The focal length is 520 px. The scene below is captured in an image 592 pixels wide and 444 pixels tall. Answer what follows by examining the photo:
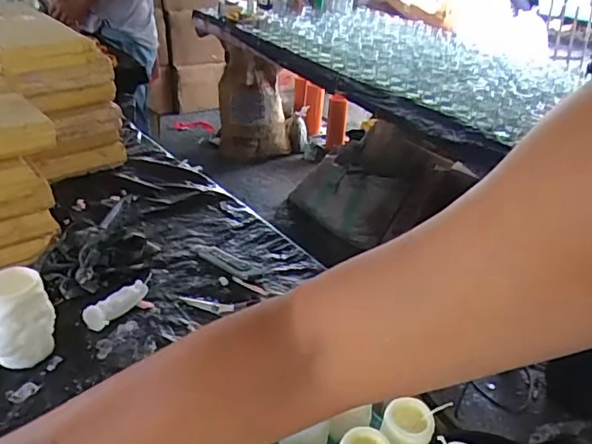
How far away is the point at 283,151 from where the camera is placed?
276.1 centimetres

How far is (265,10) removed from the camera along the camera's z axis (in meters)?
2.46

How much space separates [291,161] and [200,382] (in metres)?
2.45

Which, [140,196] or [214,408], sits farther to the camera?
[140,196]

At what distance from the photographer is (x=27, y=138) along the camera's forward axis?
2.263ft

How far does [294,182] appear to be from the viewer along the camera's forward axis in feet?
8.70

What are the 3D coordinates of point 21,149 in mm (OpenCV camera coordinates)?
(-363, -96, 694)

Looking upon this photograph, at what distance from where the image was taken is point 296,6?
259.8cm

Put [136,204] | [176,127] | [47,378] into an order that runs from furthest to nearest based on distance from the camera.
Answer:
[176,127]
[136,204]
[47,378]

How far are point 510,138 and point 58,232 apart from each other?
126.7 cm

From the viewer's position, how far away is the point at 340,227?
2201 mm

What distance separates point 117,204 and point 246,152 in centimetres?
179.0

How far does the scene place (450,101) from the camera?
5.805 ft

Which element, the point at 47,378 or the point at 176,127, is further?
the point at 176,127

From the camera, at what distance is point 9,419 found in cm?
56.2

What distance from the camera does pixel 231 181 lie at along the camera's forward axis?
256.5 cm

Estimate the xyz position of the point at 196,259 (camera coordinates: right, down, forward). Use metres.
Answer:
(-0.158, 0.060, 0.824)

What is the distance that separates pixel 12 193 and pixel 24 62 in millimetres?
247

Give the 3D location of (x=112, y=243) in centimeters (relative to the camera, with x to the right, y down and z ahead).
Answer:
(-27.7, 3.2, 78.8)

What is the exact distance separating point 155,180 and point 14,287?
45.6 centimetres

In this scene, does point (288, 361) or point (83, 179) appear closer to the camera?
point (288, 361)

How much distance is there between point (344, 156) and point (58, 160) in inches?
56.16

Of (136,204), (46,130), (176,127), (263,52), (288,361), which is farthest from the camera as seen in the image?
(176,127)
